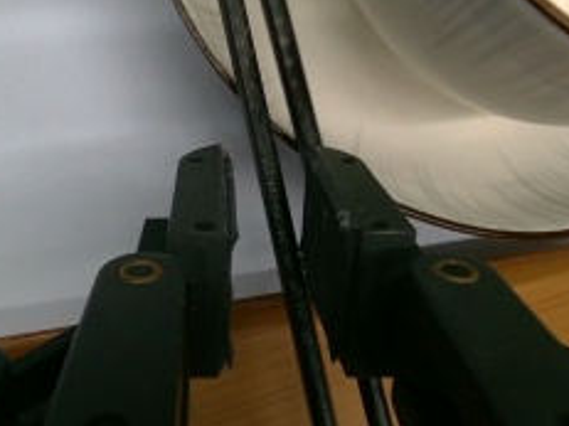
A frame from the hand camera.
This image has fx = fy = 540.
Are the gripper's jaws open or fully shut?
Open
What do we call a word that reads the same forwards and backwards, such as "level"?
A word that reads the same in both directions is called a palindrome.
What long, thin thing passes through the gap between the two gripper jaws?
A black stick
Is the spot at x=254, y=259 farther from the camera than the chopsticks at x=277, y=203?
Yep.
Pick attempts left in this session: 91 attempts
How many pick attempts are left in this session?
There are 91 attempts left in this session.
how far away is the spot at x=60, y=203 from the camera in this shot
~12.6 centimetres.
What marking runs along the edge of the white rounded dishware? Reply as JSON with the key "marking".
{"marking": "thin brown line"}
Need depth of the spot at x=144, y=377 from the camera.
~5.4 centimetres.
